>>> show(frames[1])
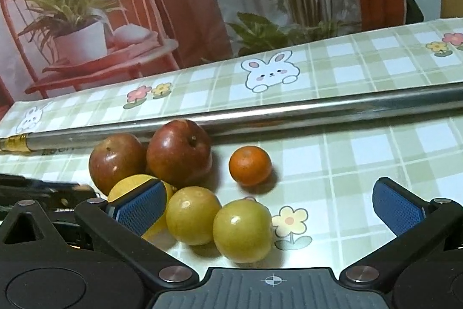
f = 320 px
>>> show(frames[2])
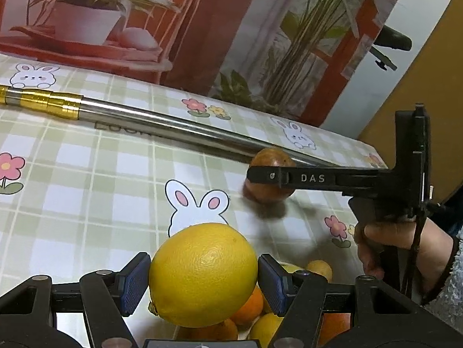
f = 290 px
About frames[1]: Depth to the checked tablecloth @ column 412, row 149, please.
about 27.1 cm
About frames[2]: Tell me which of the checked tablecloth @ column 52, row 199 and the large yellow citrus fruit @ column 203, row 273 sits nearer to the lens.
the large yellow citrus fruit
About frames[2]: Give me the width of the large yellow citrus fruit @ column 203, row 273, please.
about 5.1 cm
